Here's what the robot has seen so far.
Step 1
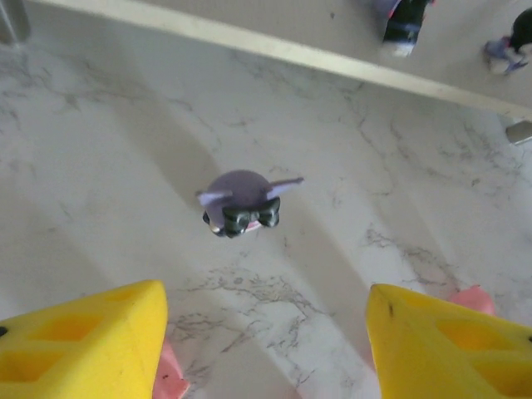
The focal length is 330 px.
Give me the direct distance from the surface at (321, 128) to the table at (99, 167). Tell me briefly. It's about 161 mm.
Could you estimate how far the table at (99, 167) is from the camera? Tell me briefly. The camera is 188 mm from the table at (99, 167).
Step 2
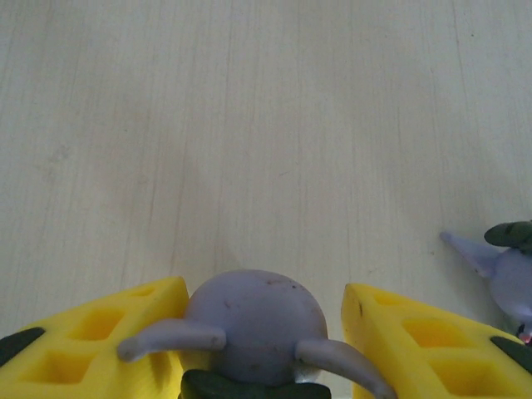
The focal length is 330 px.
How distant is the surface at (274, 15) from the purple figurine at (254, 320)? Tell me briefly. It comes to 136 mm.
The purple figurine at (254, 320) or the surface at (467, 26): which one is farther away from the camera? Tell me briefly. The farther one is the surface at (467, 26).
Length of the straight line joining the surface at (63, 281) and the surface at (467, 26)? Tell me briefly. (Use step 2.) Estimated: 213 mm.
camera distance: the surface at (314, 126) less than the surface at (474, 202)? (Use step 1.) Yes.
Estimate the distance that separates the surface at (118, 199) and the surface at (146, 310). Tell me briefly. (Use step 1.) Straight line: 124 mm.
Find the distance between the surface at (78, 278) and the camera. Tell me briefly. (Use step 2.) 114 mm, roughly.
